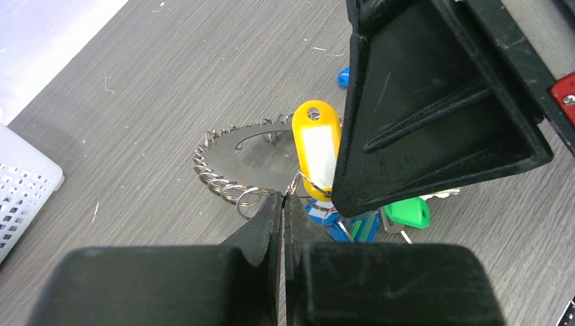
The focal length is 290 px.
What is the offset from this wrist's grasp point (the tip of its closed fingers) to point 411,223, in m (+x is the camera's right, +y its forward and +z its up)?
(0.085, 0.046, -0.021)

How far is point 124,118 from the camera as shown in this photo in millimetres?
389

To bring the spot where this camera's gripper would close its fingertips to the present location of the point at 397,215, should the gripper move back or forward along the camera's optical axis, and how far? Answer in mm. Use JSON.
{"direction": "forward", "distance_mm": 45}

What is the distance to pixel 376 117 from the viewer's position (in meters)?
0.105

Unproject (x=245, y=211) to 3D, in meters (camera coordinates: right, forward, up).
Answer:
(-0.037, 0.265, -0.042)

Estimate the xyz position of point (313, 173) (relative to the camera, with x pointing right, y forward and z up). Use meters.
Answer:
(0.012, 0.135, -0.004)

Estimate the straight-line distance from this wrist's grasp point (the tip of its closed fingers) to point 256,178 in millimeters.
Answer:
31

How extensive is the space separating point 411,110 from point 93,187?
1.241 feet

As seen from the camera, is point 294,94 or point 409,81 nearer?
point 409,81

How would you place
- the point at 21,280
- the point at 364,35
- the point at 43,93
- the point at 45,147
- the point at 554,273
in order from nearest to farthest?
the point at 364,35 < the point at 554,273 < the point at 21,280 < the point at 45,147 < the point at 43,93

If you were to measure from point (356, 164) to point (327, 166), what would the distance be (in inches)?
0.70

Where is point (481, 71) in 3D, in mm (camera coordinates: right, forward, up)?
(49, 74, 24)

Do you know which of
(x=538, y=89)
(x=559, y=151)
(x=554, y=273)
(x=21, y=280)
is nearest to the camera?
(x=538, y=89)

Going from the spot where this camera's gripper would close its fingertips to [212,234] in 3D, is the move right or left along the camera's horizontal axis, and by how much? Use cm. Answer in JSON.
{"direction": "left", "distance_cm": 6.6}

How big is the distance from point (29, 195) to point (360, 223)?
379mm

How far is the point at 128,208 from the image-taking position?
31.8 cm

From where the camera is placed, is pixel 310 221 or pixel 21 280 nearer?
pixel 310 221

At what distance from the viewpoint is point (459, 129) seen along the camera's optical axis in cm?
9.1

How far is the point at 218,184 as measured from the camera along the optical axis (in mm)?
176

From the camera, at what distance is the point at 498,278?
181 mm

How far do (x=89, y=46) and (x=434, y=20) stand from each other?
0.613 meters

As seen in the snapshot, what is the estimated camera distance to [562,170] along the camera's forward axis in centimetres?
19.3

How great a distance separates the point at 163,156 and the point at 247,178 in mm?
195

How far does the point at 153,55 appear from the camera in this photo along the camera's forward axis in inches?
16.94

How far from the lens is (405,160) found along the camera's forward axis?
106 mm

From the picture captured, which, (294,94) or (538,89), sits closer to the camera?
(538,89)
